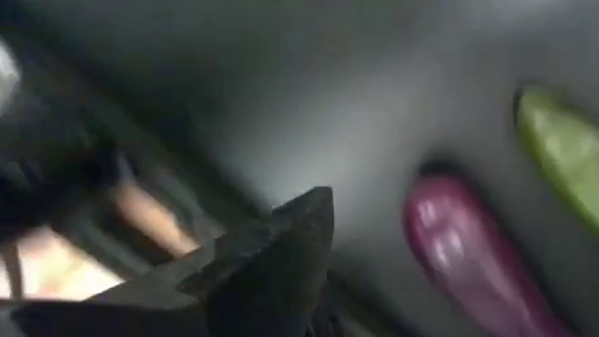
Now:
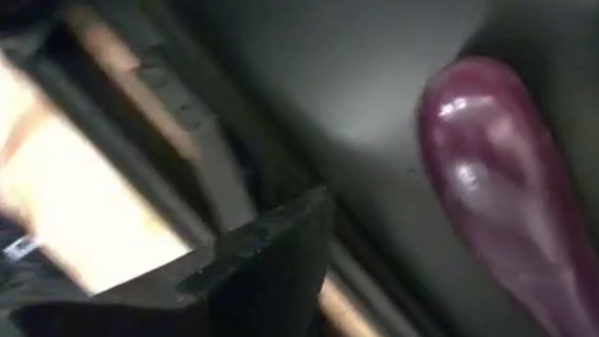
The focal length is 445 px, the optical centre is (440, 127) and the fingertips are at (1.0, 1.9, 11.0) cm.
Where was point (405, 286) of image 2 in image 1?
[400, 336]
